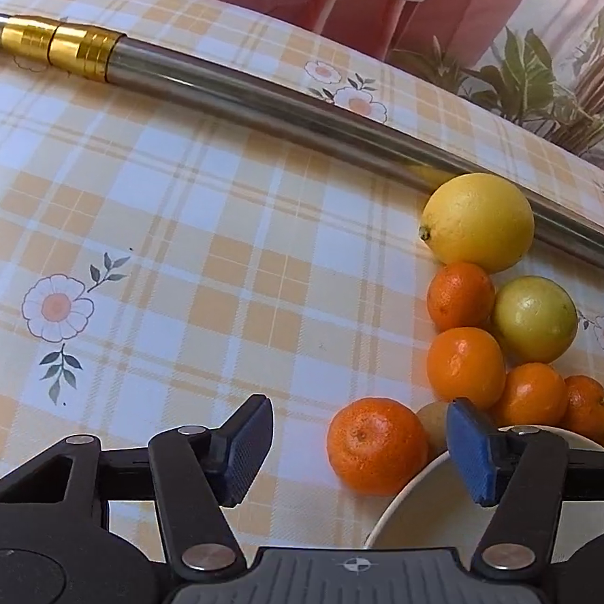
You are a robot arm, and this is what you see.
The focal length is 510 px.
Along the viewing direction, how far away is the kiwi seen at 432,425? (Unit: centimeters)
I'd estimate 20.3 centimeters.

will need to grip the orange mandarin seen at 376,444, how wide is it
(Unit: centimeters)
Roughly 3.8 centimeters.

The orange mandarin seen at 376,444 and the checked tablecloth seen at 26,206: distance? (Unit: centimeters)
My estimate is 18.5 centimeters.

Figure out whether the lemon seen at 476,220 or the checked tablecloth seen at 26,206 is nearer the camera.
Going with the checked tablecloth.

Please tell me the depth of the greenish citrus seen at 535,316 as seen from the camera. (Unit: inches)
The camera is 9.2 inches from the greenish citrus seen at 535,316.

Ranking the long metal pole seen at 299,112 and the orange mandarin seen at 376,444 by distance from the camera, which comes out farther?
The long metal pole, by depth.

